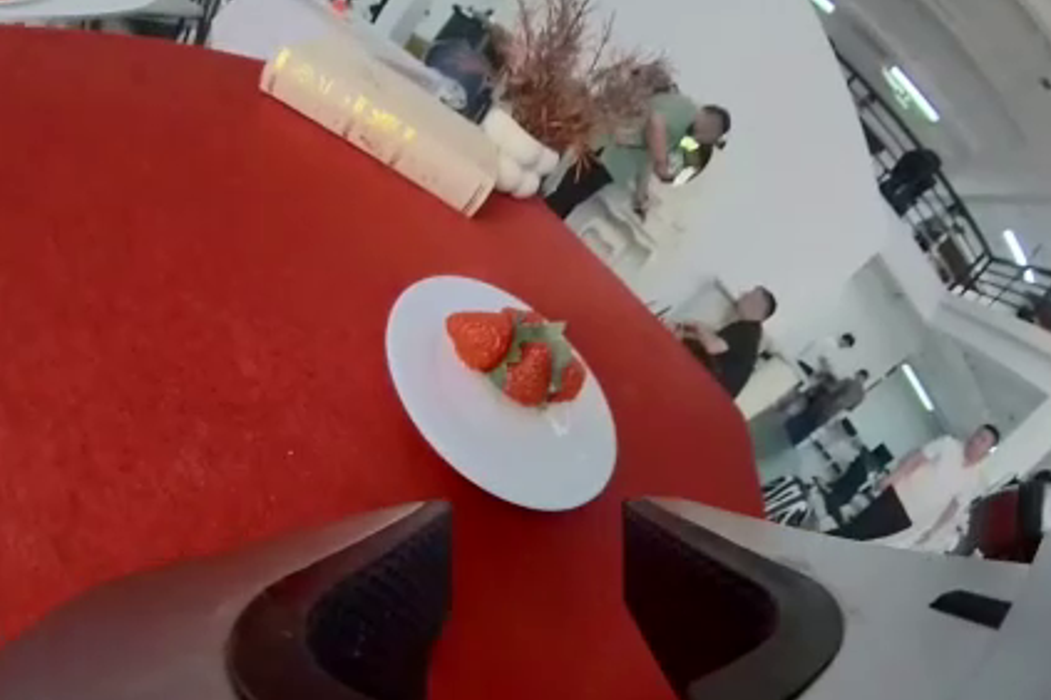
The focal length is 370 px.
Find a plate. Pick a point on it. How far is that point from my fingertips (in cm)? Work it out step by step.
Where the fingertips would meet: at (556, 491), depth ≈ 11.0 cm
Plate: at (515, 438), depth ≈ 18.3 cm
Ahead = object depth - fingertip depth = 18.3 - 11.0 = 7.3 cm
Right of the fingertips ≈ -1.6 cm
Down from the fingertips ≈ 0.7 cm
Distance = √(ahead² + right² + down²) = √(7.3² + (-1.6)² + 0.7²) = 7.5 cm
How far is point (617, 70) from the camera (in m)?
0.375
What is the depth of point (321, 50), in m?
0.261
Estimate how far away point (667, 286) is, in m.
2.884
